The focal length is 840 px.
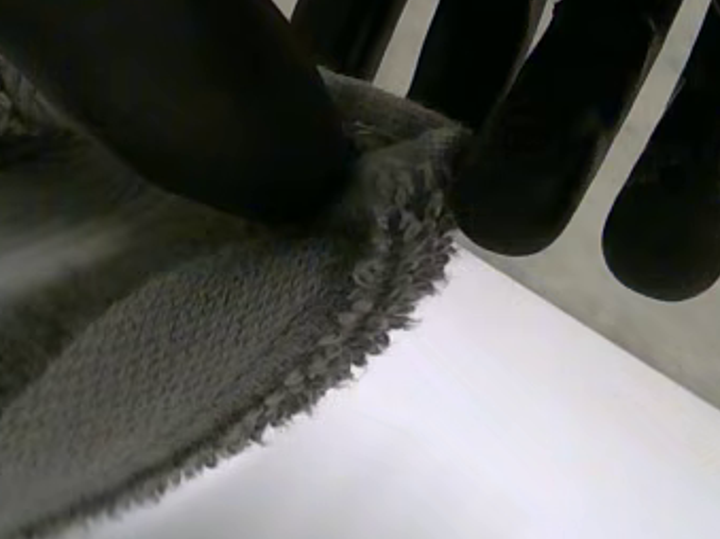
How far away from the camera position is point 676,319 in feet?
2.002

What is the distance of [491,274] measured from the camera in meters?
0.633

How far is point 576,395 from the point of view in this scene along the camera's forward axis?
1.616 feet

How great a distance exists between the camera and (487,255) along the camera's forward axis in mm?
649

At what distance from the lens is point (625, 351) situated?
615 millimetres

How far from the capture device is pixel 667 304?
0.612 meters

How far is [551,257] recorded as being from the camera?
63.8 centimetres
